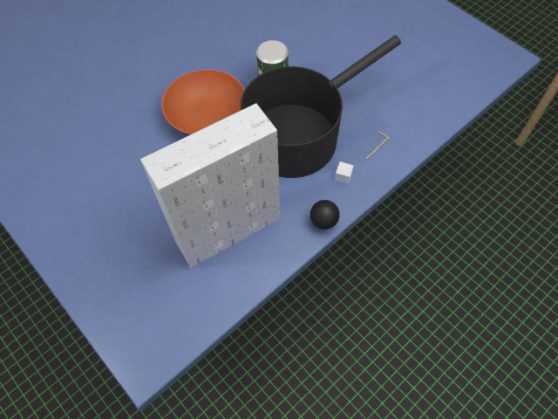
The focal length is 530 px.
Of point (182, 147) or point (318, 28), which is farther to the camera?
point (318, 28)

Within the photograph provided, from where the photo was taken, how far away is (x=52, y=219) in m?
1.048

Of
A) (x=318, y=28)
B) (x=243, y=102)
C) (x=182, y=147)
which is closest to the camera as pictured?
(x=182, y=147)

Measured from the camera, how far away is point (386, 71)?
1224 millimetres

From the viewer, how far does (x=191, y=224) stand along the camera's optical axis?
87.1 cm

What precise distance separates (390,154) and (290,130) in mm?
216

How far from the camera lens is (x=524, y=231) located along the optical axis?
1.726 m

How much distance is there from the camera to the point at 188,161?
77.0 centimetres

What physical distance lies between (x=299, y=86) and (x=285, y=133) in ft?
0.333

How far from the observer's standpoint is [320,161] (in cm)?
106.6

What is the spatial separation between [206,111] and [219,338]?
1.663 feet

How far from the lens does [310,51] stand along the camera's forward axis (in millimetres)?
1260

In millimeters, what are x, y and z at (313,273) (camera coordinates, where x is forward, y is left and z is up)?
(1668, -108, -202)

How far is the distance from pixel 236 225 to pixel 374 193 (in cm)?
29.4

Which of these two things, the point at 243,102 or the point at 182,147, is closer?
the point at 182,147

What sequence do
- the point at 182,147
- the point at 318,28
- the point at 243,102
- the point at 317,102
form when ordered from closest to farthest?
1. the point at 182,147
2. the point at 243,102
3. the point at 317,102
4. the point at 318,28

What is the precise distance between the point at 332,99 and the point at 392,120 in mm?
156

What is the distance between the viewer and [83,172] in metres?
1.102

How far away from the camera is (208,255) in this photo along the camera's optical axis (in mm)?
991

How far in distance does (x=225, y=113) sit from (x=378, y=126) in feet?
1.101

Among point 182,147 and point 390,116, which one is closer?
point 182,147

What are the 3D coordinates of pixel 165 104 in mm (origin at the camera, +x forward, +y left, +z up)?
(1135, 243, 225)

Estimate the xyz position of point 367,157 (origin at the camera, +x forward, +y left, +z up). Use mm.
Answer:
(1103, -184, 108)
